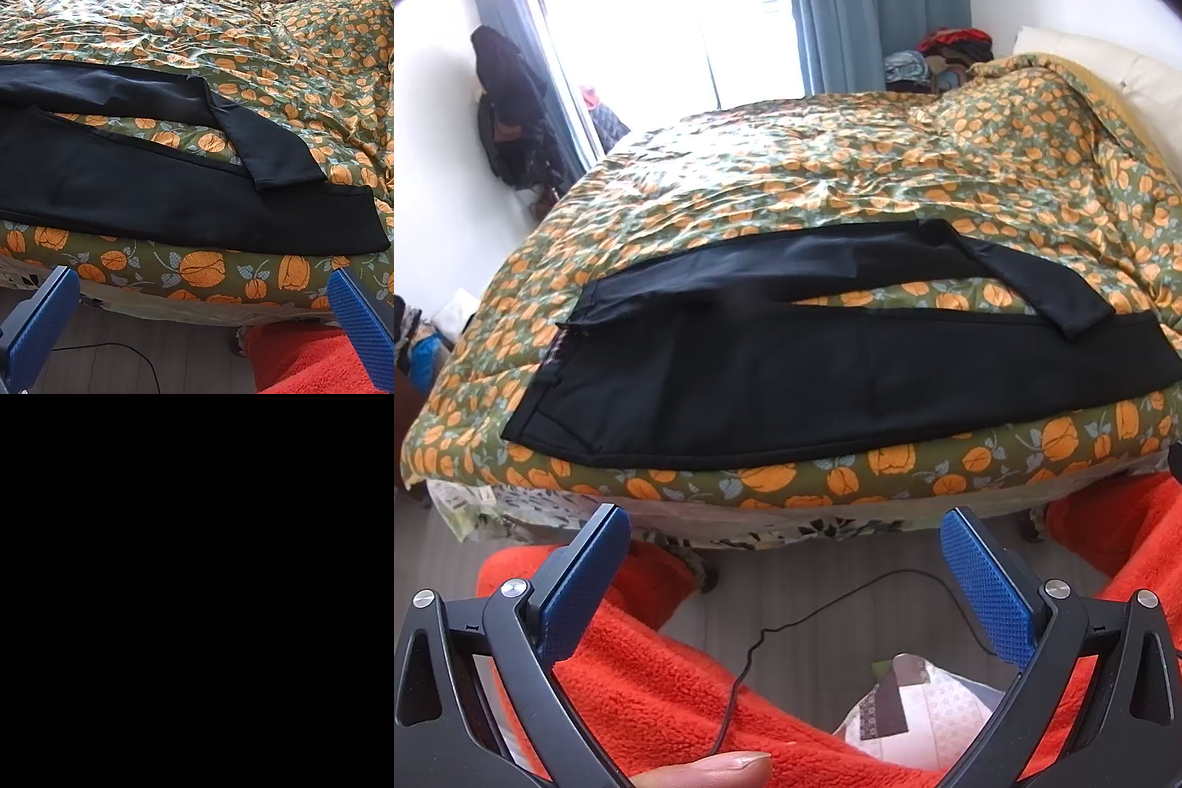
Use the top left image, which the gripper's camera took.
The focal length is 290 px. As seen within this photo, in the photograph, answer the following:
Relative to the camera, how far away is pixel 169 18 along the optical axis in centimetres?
83.8

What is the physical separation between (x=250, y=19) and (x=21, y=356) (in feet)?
3.819

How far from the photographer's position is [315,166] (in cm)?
44.2

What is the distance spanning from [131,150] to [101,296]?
0.240m

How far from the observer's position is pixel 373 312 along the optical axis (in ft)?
0.258

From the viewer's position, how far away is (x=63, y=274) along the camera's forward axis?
10.3 centimetres

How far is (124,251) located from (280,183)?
0.229 m

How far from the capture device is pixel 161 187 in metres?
0.385

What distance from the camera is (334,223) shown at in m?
0.388

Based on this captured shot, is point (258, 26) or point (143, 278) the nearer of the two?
point (143, 278)

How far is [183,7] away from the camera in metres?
0.925

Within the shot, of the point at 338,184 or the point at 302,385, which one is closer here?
the point at 302,385

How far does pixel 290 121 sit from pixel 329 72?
357mm

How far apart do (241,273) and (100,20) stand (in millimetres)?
810

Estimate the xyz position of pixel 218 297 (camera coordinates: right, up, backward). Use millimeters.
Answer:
(26, -124, -347)

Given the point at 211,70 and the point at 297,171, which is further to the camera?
the point at 211,70

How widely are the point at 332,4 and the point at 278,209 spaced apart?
1.056 m

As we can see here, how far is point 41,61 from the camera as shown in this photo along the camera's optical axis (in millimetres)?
543

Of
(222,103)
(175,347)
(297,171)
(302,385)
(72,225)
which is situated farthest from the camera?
(175,347)

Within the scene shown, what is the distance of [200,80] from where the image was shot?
54.7 cm

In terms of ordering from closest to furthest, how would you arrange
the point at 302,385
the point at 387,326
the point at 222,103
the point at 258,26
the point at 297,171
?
the point at 387,326, the point at 302,385, the point at 297,171, the point at 222,103, the point at 258,26

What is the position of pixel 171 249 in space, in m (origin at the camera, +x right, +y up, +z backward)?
(-0.030, -0.061, -0.336)

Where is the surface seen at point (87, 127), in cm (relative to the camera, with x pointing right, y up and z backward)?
(-17.0, 10.7, -42.6)
